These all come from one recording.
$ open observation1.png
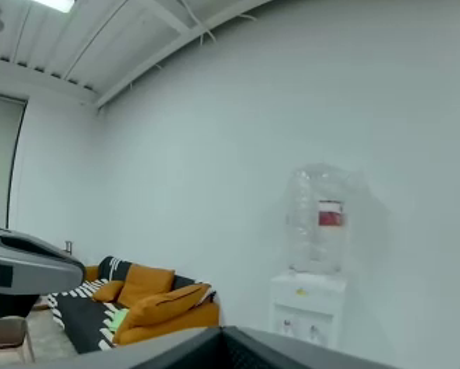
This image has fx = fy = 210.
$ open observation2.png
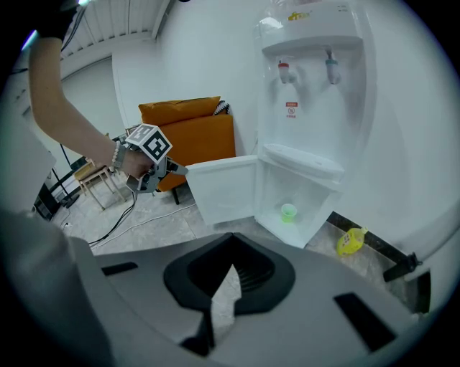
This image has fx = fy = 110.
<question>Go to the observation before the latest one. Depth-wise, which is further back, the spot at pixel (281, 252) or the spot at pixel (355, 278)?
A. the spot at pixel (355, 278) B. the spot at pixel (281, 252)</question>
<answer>B.</answer>
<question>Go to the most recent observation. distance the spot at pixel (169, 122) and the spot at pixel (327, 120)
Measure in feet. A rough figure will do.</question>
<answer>2 feet.</answer>
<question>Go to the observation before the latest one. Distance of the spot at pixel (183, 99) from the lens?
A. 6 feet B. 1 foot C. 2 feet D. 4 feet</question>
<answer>A.</answer>
